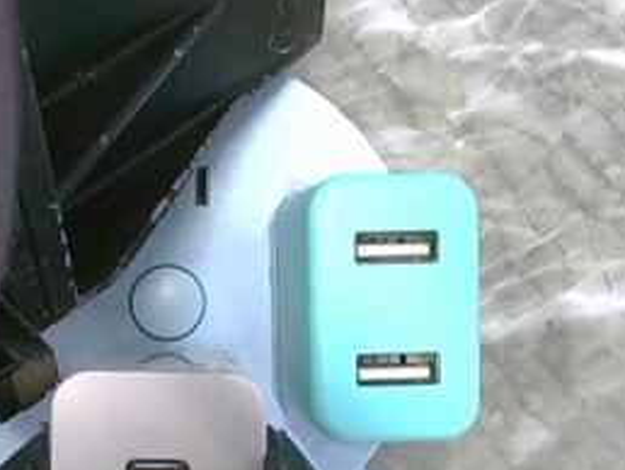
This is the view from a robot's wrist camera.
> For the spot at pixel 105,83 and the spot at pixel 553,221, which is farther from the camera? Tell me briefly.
The spot at pixel 553,221, I'd say.
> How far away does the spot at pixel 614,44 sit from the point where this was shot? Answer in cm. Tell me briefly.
I'd estimate 23.2 cm.
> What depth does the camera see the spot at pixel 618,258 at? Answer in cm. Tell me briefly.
I'd estimate 22.8 cm.
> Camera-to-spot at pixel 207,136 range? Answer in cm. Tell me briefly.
16.5 cm or so.
